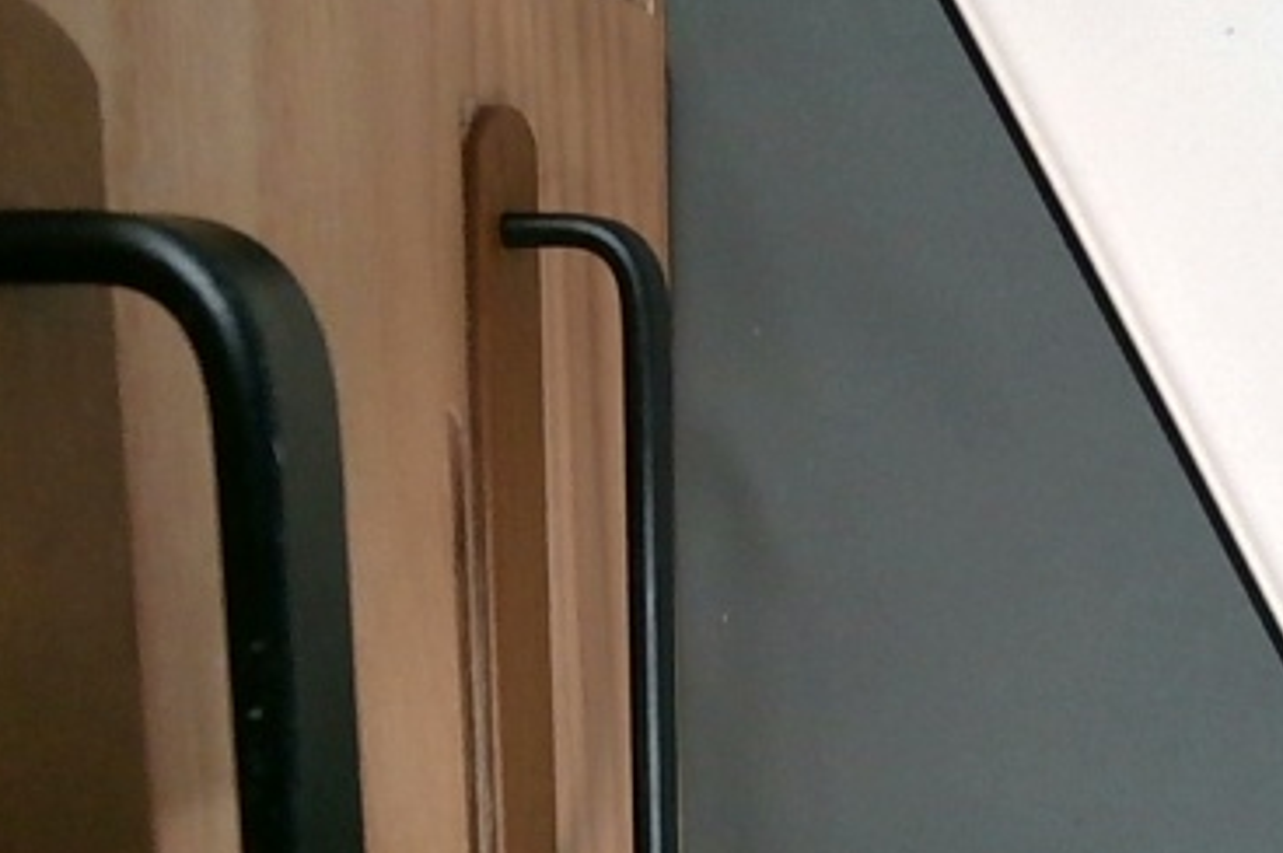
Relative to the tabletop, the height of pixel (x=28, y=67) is 27.4 cm.
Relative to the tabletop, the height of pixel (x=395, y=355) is 19.4 cm.
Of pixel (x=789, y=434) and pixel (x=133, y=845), pixel (x=133, y=845) is higher.
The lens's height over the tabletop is 39.1 cm.
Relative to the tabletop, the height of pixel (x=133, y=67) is 25.6 cm.
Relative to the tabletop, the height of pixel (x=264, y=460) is 28.8 cm.
